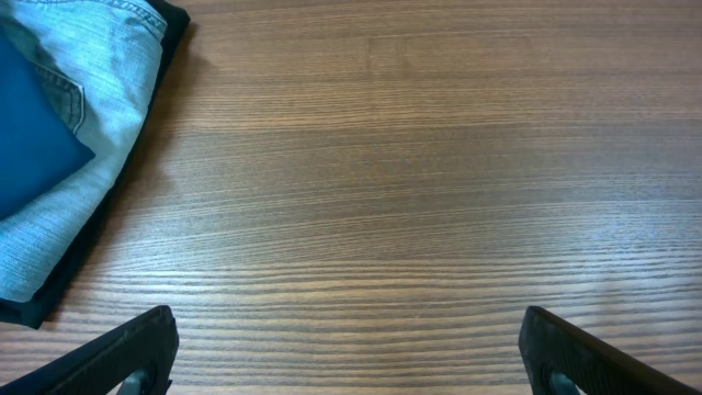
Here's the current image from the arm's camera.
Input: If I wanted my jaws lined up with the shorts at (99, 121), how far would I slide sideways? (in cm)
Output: Left 18.9 cm
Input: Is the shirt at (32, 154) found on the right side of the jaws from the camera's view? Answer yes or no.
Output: No
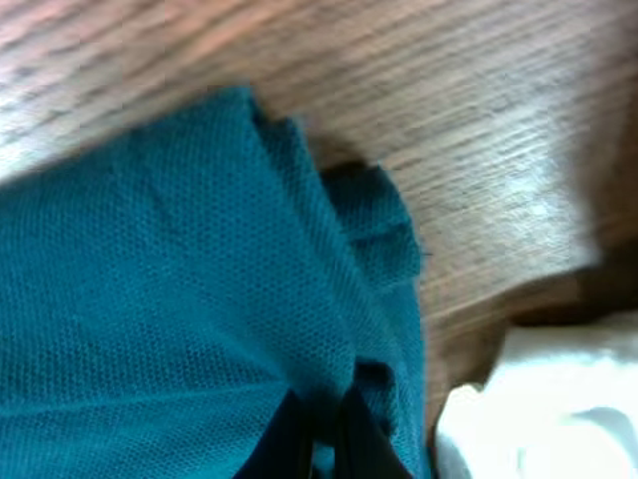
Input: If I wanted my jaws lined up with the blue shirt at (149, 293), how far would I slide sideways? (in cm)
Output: Left 3.8 cm
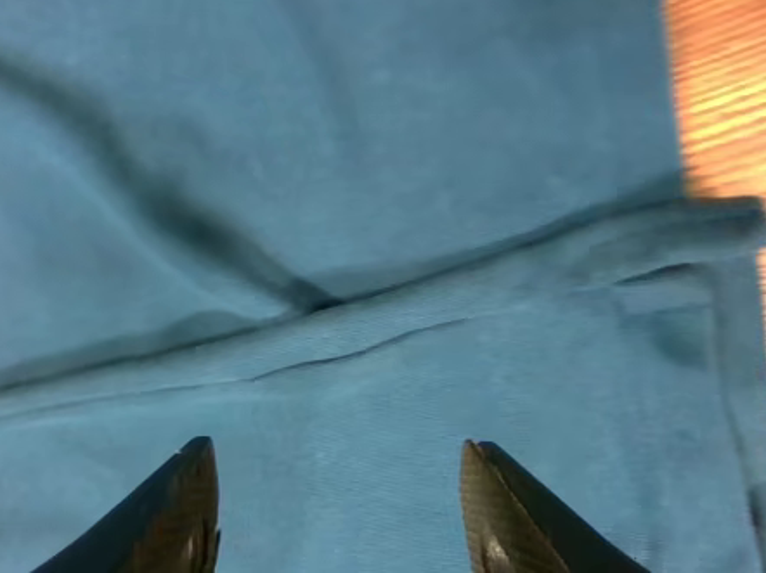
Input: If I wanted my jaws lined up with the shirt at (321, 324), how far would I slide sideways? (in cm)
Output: Left 1.1 cm
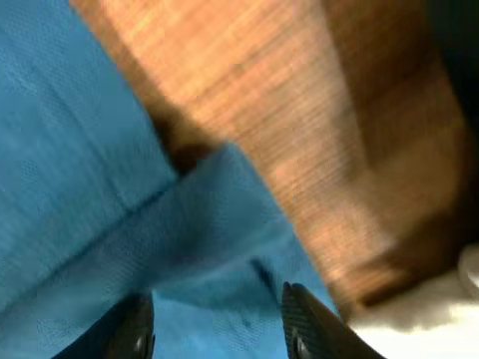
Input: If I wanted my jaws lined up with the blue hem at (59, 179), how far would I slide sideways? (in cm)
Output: Left 4.9 cm
